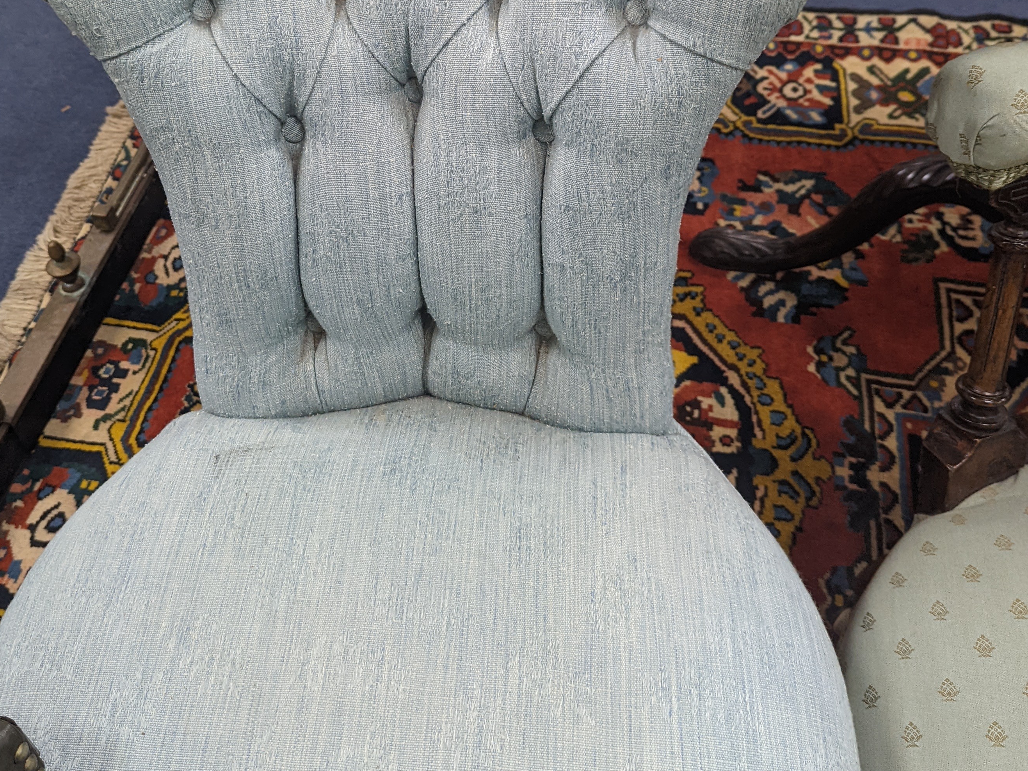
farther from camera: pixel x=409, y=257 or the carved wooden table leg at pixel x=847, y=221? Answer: The carved wooden table leg at pixel x=847, y=221 is further away.
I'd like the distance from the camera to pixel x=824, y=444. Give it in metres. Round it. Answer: 1.11 metres.
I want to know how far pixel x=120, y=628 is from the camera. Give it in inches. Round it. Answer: 28 inches or so.
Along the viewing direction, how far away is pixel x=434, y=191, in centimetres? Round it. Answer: Depth: 76 centimetres.
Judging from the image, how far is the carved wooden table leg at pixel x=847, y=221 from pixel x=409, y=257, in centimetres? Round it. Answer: About 50 centimetres.
